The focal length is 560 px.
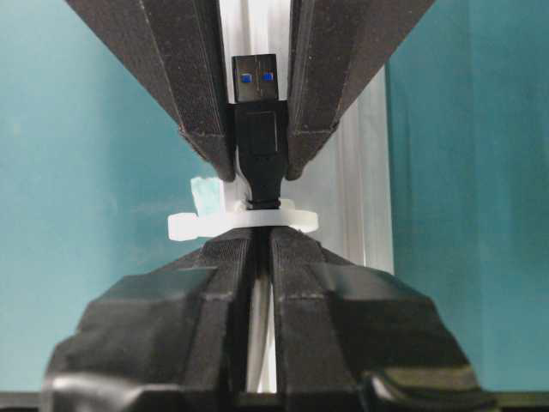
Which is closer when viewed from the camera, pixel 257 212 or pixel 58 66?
pixel 257 212

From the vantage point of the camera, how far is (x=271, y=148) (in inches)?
6.01

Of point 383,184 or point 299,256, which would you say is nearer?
point 299,256

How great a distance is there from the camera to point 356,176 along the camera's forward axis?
0.20 m

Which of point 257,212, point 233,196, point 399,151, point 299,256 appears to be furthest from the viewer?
point 399,151

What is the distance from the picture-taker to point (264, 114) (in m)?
0.15

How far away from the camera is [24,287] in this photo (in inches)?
8.30

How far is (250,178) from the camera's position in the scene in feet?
0.51

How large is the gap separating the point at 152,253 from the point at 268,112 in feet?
0.29

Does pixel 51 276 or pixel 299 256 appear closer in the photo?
pixel 299 256

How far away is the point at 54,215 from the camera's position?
21.0 centimetres

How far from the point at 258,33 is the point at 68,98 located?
0.250ft

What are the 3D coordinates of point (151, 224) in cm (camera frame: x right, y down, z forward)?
(-4.7, 0.3, 21.4)

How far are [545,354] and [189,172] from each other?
0.16 metres

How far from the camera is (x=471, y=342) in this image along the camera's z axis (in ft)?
0.74

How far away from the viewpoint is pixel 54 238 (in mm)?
211

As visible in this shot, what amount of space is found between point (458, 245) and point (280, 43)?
0.11 metres

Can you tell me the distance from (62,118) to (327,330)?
166mm

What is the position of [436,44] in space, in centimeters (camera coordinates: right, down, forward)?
(6.6, -7.0, 22.1)

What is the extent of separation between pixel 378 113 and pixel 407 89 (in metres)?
0.03

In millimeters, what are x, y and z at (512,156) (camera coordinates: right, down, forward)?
(99, -25, 226)

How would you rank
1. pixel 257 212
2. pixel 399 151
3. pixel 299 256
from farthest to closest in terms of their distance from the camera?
pixel 399 151
pixel 257 212
pixel 299 256

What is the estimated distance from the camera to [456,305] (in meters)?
0.22
